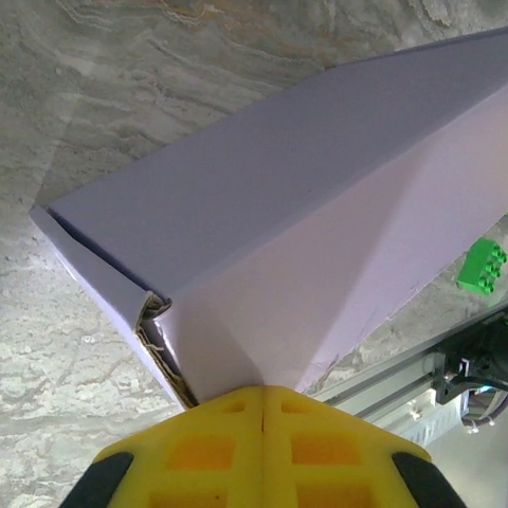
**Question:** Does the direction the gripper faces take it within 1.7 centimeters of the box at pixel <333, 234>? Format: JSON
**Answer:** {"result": false}

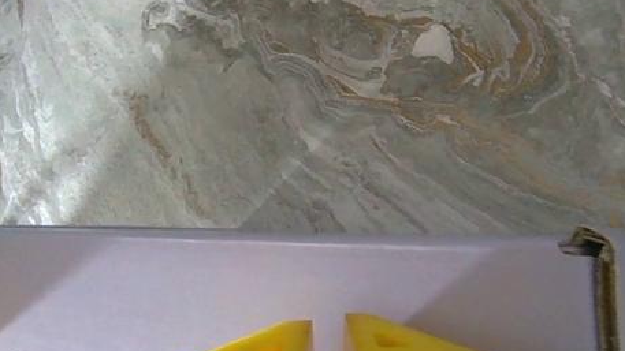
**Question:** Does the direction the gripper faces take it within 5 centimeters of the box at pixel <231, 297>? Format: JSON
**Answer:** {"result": true}

